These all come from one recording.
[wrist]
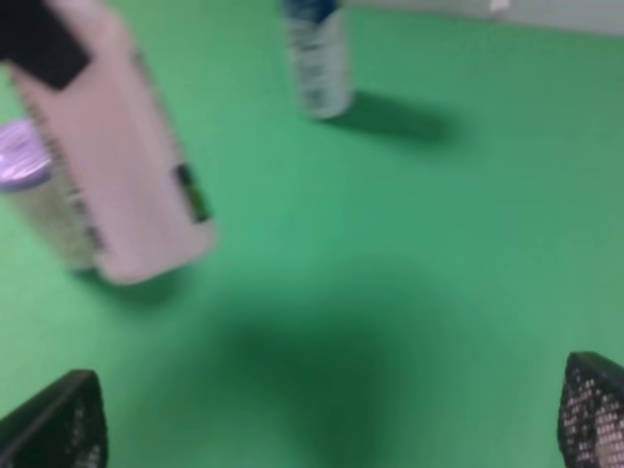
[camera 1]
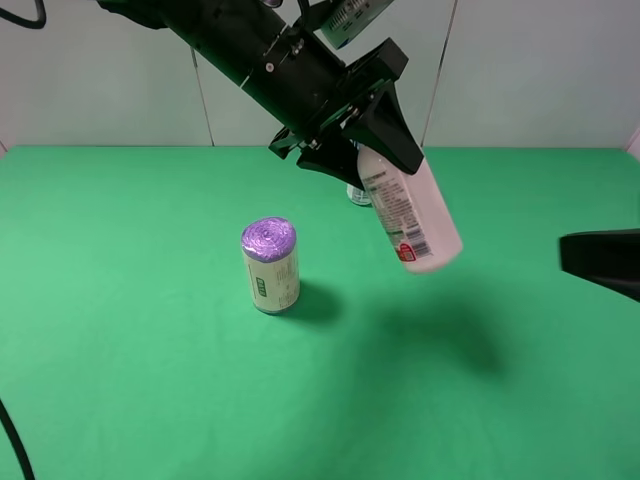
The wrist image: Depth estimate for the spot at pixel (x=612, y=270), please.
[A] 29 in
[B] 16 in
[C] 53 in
[B] 16 in
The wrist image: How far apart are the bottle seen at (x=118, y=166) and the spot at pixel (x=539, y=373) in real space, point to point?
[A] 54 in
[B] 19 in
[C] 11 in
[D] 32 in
[C] 11 in
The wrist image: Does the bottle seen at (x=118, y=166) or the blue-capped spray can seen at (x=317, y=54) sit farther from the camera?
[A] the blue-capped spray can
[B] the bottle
[A] the blue-capped spray can
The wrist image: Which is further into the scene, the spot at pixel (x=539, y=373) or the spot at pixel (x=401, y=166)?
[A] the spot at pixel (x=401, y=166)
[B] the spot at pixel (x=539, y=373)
[A] the spot at pixel (x=401, y=166)
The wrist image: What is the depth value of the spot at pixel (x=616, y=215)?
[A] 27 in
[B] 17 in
[B] 17 in
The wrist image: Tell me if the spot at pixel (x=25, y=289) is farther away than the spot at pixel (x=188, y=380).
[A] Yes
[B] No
[A] Yes
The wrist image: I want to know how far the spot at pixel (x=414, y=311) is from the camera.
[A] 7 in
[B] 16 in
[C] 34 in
[B] 16 in
